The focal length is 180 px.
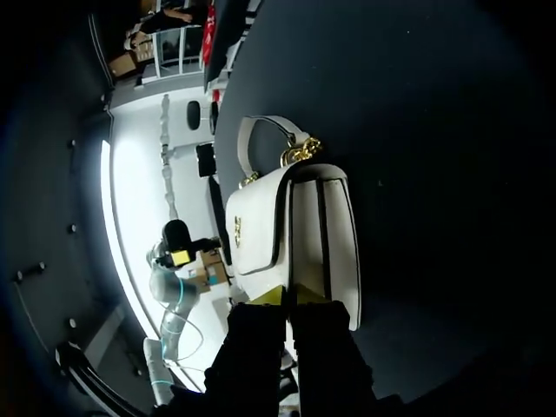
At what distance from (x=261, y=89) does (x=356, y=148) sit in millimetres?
172

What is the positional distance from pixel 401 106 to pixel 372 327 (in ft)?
0.491

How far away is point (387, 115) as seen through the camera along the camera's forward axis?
0.245ft

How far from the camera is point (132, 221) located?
2.144 meters

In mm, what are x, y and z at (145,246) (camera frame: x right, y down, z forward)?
(-2255, 484, 2245)

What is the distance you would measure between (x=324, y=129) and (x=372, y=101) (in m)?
0.046

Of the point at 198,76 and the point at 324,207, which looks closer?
the point at 324,207

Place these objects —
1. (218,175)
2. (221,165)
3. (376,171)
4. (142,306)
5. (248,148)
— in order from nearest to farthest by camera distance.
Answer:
(376,171) < (248,148) < (221,165) < (218,175) < (142,306)

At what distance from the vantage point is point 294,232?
122mm

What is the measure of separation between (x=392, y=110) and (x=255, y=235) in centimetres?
12.8

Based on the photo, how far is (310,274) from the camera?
0.121 meters

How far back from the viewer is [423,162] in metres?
0.066

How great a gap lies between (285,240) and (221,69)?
3.856 feet

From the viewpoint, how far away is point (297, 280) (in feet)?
0.392

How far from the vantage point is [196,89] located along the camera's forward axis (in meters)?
2.502

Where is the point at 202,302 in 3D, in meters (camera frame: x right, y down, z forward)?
(-1.392, 1.424, 2.540)

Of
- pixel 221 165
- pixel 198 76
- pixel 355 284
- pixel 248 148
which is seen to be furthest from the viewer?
pixel 198 76

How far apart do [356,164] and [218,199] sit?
1.325m

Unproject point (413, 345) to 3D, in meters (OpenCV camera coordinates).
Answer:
(0.084, 0.087, 0.078)

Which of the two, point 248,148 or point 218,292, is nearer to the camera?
point 248,148

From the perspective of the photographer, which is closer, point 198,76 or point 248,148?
point 248,148

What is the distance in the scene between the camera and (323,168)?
113 mm

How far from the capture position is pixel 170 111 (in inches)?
93.00
